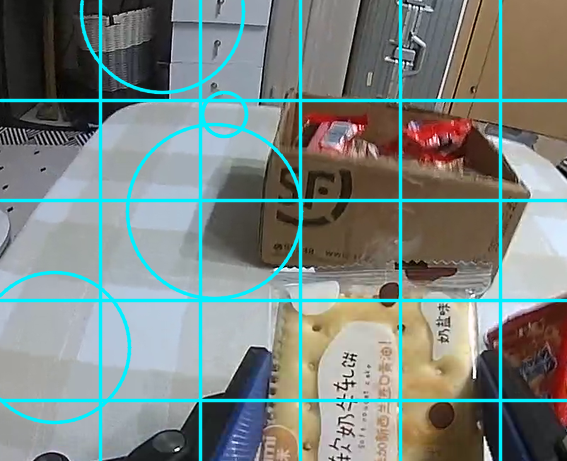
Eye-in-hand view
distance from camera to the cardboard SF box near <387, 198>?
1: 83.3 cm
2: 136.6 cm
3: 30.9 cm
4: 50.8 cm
3
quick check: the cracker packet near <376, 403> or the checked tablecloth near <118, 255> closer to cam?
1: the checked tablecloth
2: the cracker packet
2
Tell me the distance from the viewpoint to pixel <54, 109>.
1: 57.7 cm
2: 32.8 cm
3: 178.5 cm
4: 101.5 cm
3
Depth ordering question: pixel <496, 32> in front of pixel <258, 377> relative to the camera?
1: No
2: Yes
1
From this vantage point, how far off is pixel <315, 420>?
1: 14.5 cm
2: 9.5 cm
2
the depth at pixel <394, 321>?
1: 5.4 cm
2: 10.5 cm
2
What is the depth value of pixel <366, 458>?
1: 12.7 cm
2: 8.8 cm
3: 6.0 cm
2
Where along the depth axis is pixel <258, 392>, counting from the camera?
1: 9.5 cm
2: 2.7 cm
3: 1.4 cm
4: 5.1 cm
1
